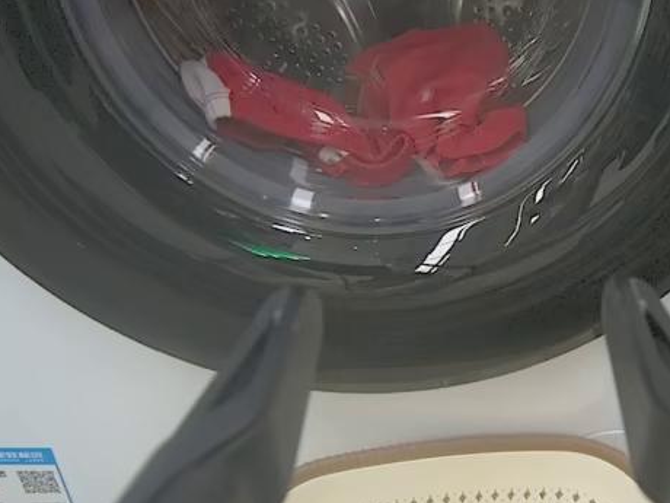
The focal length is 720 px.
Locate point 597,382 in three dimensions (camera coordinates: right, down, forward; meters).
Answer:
(0.177, 0.091, 0.474)

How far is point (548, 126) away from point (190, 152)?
0.201 m

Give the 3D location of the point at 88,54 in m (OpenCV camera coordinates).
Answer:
(-0.123, -0.100, 0.380)

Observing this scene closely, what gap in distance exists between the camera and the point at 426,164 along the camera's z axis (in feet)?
1.462

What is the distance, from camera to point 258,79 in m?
0.447

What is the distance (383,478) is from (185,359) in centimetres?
16.4

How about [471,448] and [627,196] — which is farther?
[471,448]

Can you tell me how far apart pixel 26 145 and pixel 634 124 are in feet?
0.982

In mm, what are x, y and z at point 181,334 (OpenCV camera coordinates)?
(-81, 44, 420)

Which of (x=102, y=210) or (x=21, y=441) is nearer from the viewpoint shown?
(x=102, y=210)

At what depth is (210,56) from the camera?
1.471ft

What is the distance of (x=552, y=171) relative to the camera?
1.257ft

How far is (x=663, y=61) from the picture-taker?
318 mm

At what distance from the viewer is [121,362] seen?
480 millimetres

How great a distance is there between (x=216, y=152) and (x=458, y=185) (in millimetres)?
140

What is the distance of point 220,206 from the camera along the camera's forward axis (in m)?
0.412

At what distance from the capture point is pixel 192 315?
413mm

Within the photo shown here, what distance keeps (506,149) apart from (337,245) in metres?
0.113

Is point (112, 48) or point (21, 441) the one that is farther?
point (21, 441)

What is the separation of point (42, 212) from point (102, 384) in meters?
0.146

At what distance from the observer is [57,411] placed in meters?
0.507
